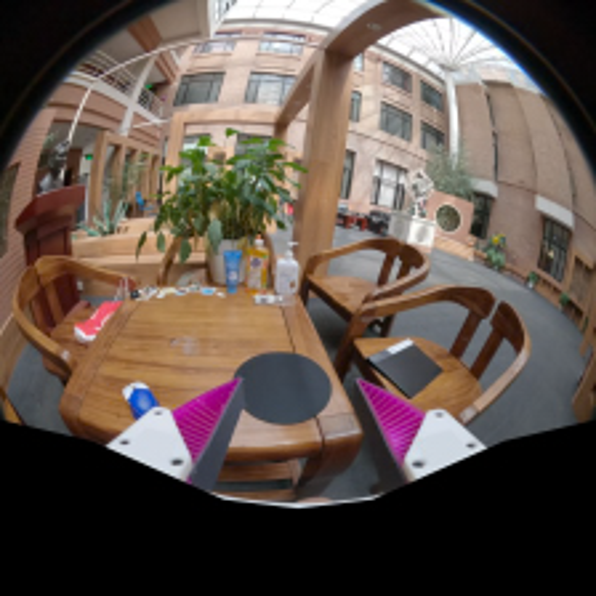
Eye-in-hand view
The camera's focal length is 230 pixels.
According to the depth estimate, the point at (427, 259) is 1.25 metres from the camera.
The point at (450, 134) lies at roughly 5.18 metres from the camera.
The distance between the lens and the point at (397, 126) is 5.51 metres.
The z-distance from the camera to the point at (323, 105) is 1.42 metres.
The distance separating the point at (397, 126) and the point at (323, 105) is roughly 6.49 metres.
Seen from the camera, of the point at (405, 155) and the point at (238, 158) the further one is the point at (405, 155).
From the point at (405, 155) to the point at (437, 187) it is 1.57 metres.
